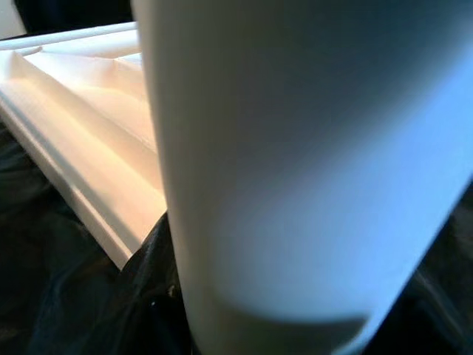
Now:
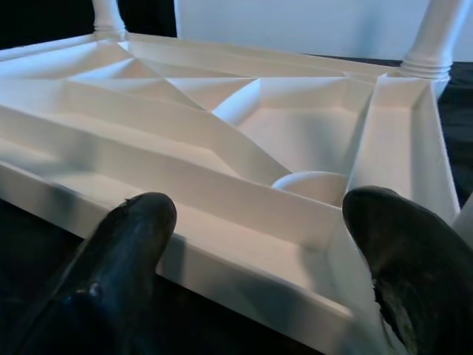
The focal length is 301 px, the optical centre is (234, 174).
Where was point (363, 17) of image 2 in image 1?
out of view
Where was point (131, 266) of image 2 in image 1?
on the gripper
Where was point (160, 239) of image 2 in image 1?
on the gripper
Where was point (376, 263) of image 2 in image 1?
on the gripper
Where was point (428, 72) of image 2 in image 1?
out of view
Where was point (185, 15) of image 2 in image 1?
out of view
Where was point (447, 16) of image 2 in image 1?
out of view
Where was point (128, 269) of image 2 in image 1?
on the gripper
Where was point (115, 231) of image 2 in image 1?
on the gripper
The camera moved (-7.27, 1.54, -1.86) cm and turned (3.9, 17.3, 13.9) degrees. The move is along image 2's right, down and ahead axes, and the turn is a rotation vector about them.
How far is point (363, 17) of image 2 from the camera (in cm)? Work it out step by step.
In image 1: out of view, so can't triangulate
Depth ≈ 50.4 cm
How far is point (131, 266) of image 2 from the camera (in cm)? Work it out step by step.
In image 1: it moves with the camera, so can't triangulate
Depth ≈ 6.5 cm
